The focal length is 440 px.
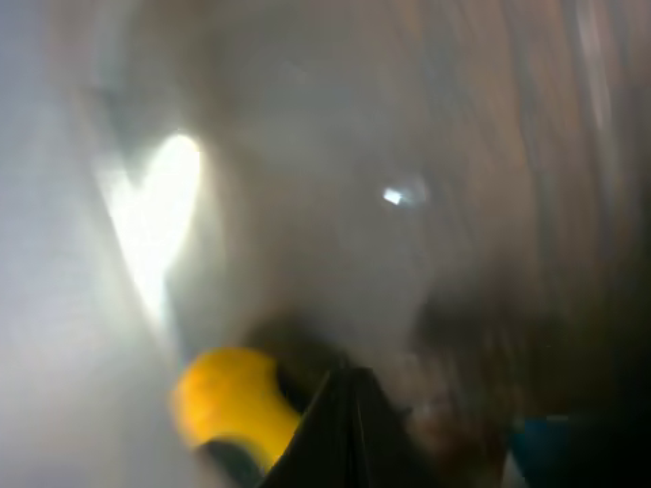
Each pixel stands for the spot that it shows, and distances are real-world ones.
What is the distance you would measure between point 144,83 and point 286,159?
4.5 cm

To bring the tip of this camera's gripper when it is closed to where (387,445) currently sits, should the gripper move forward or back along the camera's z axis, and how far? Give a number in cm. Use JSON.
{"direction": "back", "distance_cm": 3.1}

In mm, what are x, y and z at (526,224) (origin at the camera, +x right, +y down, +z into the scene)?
(53, -5, 113)

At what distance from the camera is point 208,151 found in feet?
0.407

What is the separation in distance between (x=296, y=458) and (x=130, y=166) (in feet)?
0.328

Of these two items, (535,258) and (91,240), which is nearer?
(535,258)

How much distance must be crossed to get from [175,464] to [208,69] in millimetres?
122

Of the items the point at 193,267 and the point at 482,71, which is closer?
the point at 482,71

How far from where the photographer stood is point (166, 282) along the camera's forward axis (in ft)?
0.437

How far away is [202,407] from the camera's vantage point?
108 millimetres

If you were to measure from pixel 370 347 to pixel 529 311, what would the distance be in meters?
0.045

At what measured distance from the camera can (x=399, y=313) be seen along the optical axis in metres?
0.123

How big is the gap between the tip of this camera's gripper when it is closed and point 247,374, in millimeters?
29

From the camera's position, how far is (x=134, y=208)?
131 millimetres

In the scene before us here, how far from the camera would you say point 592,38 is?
10.3 cm

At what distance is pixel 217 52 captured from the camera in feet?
0.392

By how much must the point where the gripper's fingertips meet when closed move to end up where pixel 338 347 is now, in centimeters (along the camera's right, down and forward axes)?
(-0.1, -0.5, 3.2)

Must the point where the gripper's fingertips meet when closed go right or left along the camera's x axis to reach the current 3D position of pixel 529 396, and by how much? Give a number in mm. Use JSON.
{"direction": "right", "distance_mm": 54}

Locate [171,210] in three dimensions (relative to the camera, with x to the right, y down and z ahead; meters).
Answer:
(-0.044, -0.010, 0.129)

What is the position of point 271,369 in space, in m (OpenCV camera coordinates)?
(-0.014, 0.033, 0.118)

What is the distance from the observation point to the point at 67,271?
0.138m

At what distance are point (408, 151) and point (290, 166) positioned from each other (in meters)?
0.032

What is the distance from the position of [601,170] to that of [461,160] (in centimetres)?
3.5

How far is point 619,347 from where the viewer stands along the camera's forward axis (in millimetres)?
116
